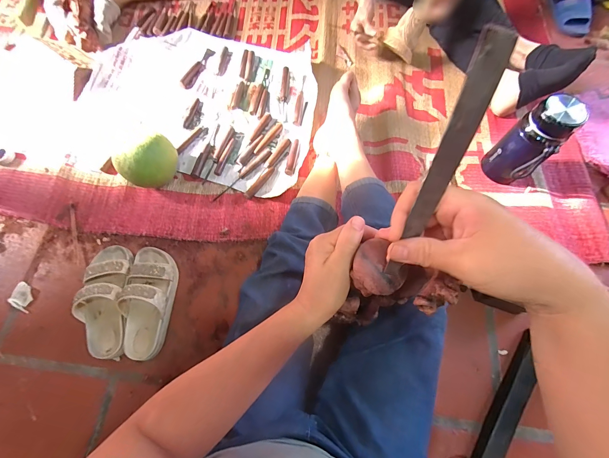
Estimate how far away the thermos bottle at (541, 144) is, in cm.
65.2
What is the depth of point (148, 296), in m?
0.589
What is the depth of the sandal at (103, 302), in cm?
62.1
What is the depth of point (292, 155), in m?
0.758
